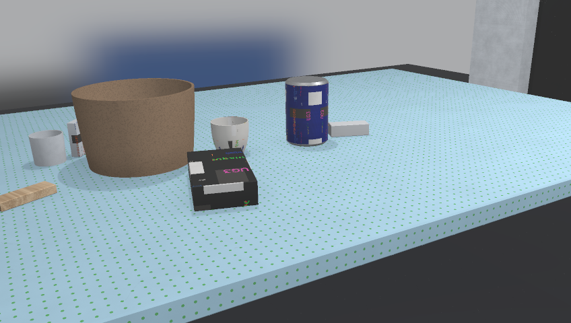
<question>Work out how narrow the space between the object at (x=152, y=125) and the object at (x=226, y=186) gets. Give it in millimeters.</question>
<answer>23mm</answer>
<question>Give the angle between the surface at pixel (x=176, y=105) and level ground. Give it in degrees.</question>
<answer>87 degrees</answer>
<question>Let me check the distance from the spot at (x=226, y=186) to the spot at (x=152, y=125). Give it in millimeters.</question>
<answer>174mm</answer>
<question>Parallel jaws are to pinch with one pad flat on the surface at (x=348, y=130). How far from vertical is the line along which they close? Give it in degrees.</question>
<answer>90 degrees</answer>
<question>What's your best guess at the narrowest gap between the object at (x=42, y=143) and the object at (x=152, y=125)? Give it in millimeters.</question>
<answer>36mm</answer>
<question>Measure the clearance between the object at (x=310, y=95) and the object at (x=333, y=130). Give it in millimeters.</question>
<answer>12mm</answer>
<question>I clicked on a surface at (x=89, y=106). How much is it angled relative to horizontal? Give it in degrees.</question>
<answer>87 degrees</answer>
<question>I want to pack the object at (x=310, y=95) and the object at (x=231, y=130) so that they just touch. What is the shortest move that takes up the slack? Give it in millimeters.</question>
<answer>73mm</answer>
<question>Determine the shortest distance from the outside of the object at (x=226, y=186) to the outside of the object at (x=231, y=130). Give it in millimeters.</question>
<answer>53mm</answer>
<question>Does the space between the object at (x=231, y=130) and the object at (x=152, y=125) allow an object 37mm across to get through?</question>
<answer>No</answer>
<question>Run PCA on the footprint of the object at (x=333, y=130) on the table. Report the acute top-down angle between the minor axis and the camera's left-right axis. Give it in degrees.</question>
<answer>82 degrees</answer>
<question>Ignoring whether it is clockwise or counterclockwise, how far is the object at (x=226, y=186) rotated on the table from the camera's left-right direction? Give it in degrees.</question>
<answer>77 degrees</answer>
